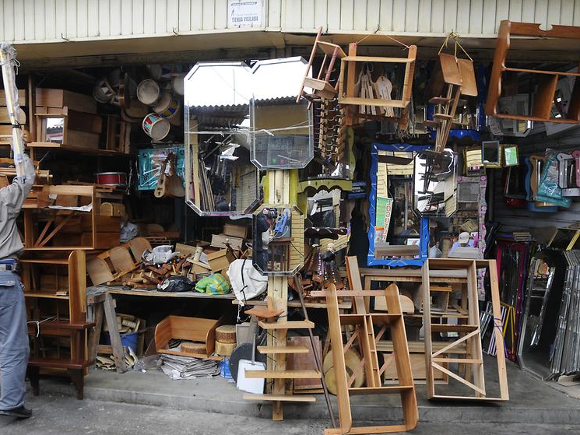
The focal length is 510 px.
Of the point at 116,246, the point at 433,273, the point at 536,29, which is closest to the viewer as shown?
the point at 536,29

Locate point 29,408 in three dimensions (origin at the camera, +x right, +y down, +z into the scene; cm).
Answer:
(-267, 196, 516)

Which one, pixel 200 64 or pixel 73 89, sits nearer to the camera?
pixel 200 64

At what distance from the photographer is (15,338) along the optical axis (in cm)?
479

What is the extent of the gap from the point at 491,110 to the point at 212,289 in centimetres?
359

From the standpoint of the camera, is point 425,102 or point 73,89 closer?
point 425,102

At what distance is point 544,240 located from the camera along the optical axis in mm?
6690

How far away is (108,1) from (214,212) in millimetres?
2468

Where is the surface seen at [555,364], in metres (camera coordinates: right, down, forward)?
(3.03, 1.68, 5.91)

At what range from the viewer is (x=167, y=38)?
5.29m

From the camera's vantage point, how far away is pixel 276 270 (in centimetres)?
522

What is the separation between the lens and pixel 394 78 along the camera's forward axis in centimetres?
600

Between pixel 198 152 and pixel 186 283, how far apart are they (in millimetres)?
1689

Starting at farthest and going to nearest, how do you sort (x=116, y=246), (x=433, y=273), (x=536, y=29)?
(x=116, y=246)
(x=433, y=273)
(x=536, y=29)

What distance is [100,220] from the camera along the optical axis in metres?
6.60

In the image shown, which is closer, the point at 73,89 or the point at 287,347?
the point at 287,347

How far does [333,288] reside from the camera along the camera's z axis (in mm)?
5012

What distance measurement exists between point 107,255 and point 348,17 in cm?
419

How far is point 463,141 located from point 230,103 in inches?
122

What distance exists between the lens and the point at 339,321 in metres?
4.79

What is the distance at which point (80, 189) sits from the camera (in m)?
6.21

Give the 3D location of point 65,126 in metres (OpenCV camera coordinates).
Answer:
(-2.83, -1.15, 6.40)

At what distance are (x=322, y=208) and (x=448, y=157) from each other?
175 cm
